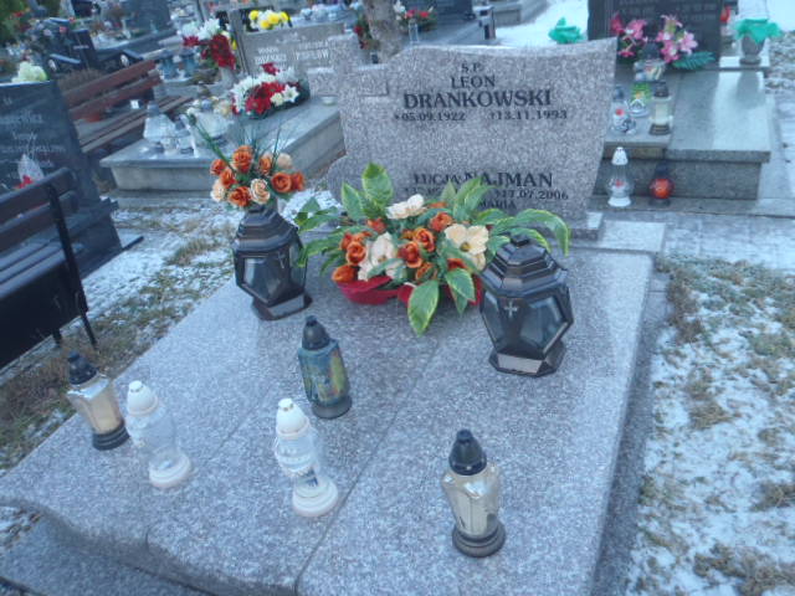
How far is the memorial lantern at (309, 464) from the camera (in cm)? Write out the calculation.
Edges: (280, 399), (323, 514)
Real size ~ 25.9 cm
Apparent size = sqrt((323 - 280)**2 + (514 - 399)**2) = 123 px
Focal length ~ 640 px
Distance from the camera = focal length * real size / apparent size = 640 * 25.9 / 123 = 134.8 cm
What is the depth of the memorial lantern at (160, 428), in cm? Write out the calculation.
Edges: (130, 382), (176, 485)
Real size ~ 24.2 cm
Apparent size = sqrt((176 - 130)**2 + (485 - 382)**2) = 113 px
Distance from the camera = focal length * real size / apparent size = 640 * 24.2 / 113 = 137.1 cm
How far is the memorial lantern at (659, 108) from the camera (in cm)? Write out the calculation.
Edges: (664, 81), (659, 135)
Real size ~ 28.1 cm
Apparent size = sqrt((664 - 659)**2 + (135 - 81)**2) = 54 px
Distance from the camera = focal length * real size / apparent size = 640 * 28.1 / 54 = 333.0 cm
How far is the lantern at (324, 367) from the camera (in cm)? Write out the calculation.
Edges: (309, 315), (335, 418)
Real size ~ 24.4 cm
Apparent size = sqrt((335 - 309)**2 + (418 - 315)**2) = 106 px
Distance from the camera = focal length * real size / apparent size = 640 * 24.4 / 106 = 147.3 cm
